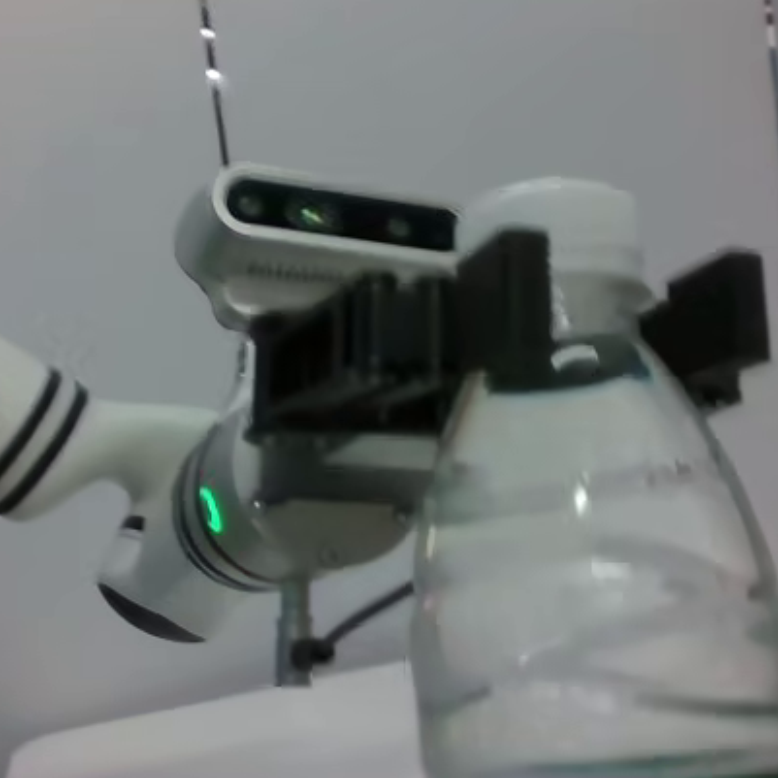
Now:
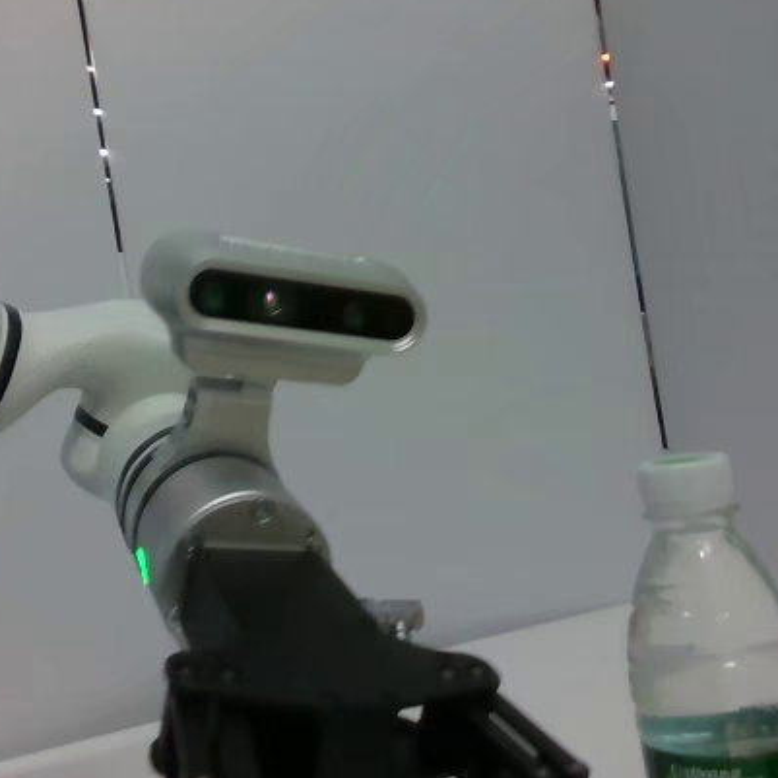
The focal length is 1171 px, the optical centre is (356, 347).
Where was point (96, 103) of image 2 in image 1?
[211, 65]
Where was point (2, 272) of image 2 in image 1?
[112, 234]
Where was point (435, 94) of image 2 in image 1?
[571, 41]
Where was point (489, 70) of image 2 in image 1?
[633, 14]
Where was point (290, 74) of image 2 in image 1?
[412, 23]
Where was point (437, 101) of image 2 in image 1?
[573, 50]
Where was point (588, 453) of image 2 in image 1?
[727, 434]
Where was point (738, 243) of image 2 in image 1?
out of view
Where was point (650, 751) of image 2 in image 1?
out of view
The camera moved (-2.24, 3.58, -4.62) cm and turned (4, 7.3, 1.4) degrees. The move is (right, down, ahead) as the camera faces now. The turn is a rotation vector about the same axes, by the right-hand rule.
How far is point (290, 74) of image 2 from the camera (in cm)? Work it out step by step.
Same point in image 1: (412, 23)
Lens distortion: small
With the camera's turn undone = (412, 23) rotated by (-4, -7.3, -1.4) degrees = (256, 109)
Parallax in y = 109 - 74 = 35 px
Pixels from centre = 109 - 347 = -238 px
Depth = (focal length · move down - pixels from centre · move ahead) / parallax = (1171 · 3.58 - (-238) · (-4.62)) / 35 = (4192.18 - 1099.56) / 35 = 3092.62 / 35 = 88.4 cm
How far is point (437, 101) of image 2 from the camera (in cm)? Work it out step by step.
Same point in image 1: (573, 50)
Lens distortion: small
With the camera's turn undone = (573, 50) rotated by (-4, -7.3, -1.4) degrees = (413, 136)
Parallax in y = 136 - 101 = 35 px
Pixels from centre = 136 - 347 = -211 px
Depth = (focal length · move down - pixels from centre · move ahead) / parallax = (1171 · 3.58 - (-211) · (-4.62)) / 35 = (4192.18 - 974.82) / 35 = 3217.36 / 35 = 91.9 cm
